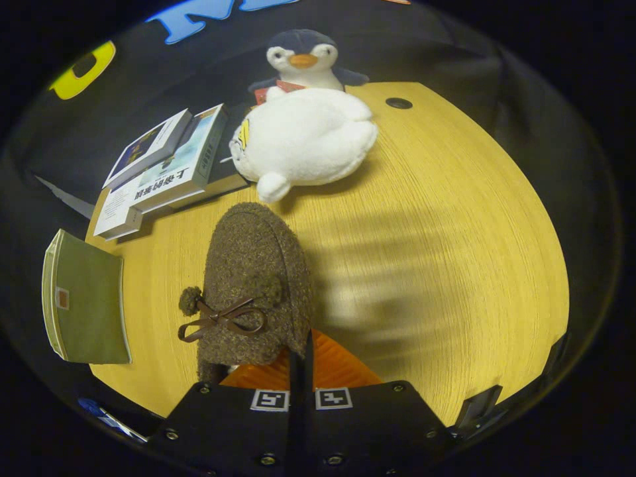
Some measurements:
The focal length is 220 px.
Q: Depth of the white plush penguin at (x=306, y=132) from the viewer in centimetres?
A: 20.3 cm
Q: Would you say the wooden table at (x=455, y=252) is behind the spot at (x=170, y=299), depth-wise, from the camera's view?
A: No
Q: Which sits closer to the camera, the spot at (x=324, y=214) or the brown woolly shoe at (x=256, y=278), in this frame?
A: The brown woolly shoe at (x=256, y=278)
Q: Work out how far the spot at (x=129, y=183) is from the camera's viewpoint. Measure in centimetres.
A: 31.0 cm
